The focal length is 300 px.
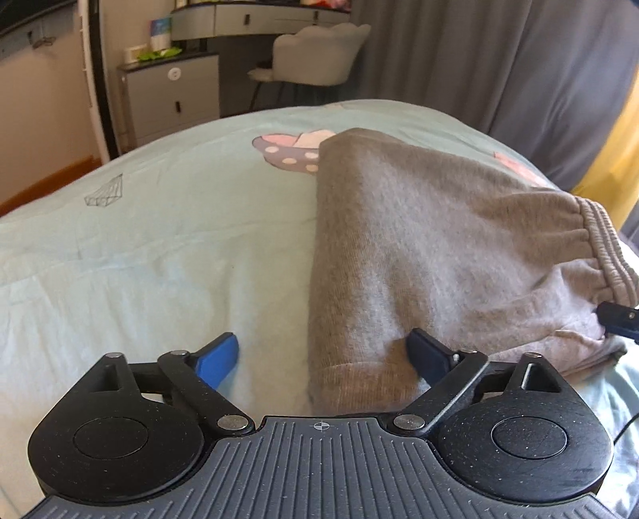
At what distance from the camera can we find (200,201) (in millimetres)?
263

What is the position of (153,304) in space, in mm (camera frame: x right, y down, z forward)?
(-115, 26, 178)

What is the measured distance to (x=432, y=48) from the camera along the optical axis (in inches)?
41.65

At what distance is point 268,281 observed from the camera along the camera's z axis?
0.676ft

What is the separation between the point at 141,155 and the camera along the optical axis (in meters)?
0.33

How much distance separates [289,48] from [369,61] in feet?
1.75

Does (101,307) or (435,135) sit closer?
(101,307)

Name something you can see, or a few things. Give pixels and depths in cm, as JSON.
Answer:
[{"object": "bed", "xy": [160, 248], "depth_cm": 21.5}]

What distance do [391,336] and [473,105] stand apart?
1.32 metres

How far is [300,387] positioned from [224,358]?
0.183 feet

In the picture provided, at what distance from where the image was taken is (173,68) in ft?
2.94

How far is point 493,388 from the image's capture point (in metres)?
0.08

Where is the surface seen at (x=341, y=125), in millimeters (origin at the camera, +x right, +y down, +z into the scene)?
(30, -223, 438)

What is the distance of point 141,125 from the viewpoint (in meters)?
0.97

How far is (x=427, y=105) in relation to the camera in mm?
1229

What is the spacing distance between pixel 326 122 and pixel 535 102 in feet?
3.37

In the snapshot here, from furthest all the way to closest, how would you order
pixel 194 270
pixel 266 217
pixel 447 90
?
pixel 447 90 → pixel 266 217 → pixel 194 270

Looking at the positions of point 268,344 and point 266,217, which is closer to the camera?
point 268,344
